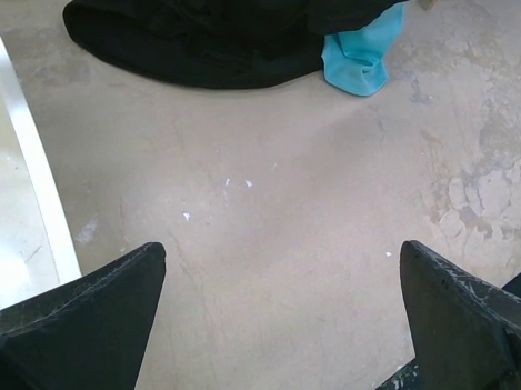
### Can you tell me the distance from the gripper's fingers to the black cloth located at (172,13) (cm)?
42.6 cm

